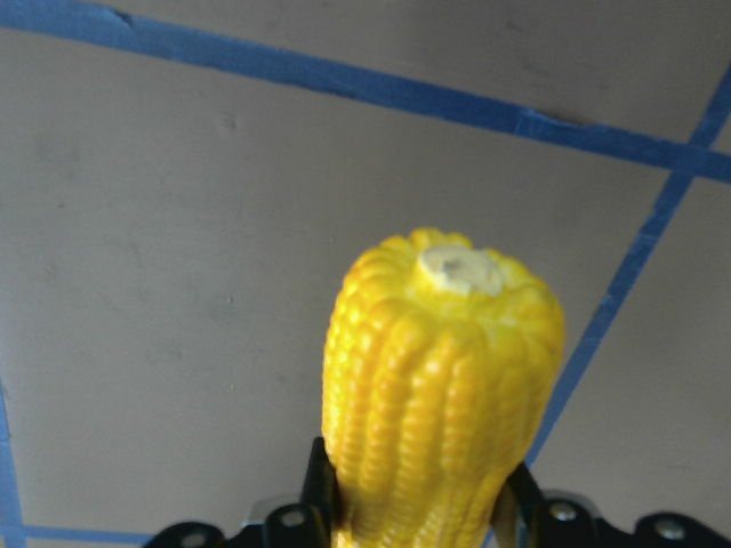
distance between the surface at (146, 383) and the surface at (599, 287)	18.8 cm
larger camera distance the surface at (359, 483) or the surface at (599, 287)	the surface at (599, 287)
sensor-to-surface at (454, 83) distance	16.6 cm
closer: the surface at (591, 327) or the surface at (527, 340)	the surface at (527, 340)
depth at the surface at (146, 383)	21.7 cm
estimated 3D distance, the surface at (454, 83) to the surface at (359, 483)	12.0 cm
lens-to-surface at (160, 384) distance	21.8 cm
